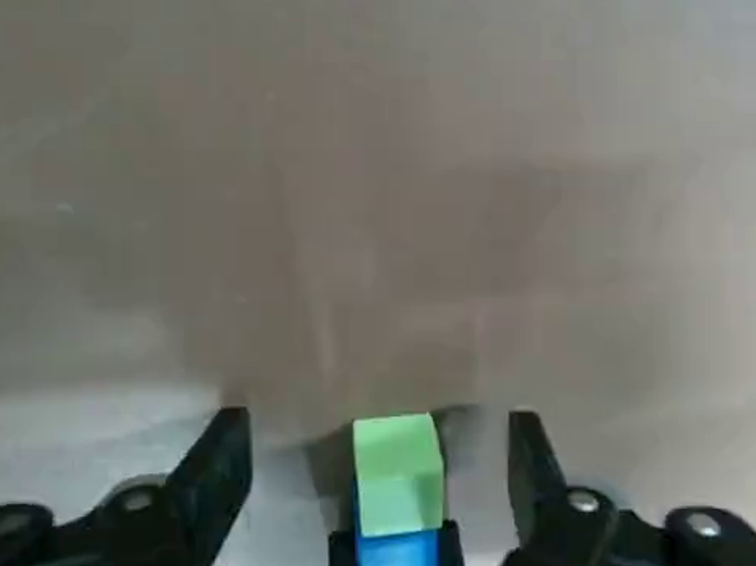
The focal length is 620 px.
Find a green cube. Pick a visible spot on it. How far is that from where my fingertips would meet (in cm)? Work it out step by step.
Where the fingertips would meet: pixel (383, 434), depth ≈ 15.6 cm
Green cube: pixel (398, 455), depth ≈ 14.1 cm
Forward = object depth − fingertip depth = 14.1 − 15.6 = -1.5 cm
Right of the fingertips ≈ 0.4 cm
Down from the fingertips ≈ 0.0 cm
Distance = √(forward² + right² + down²) = √((-1.5)² + 0.4² + 0.0²) = 1.6 cm
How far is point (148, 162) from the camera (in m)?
0.121
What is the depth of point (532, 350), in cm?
15.4
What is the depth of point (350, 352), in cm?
14.5
